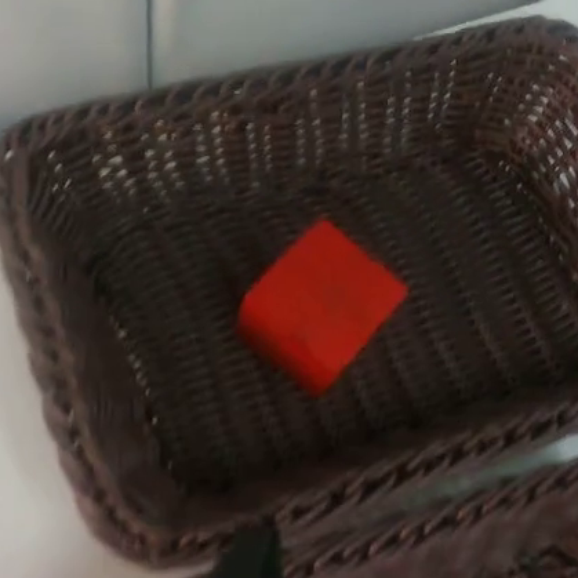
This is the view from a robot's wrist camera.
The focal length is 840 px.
The red cube at <322, 304> width? 4.9 cm
I want to know how far the red cube at <322, 304> is from the camera. 33.9 cm
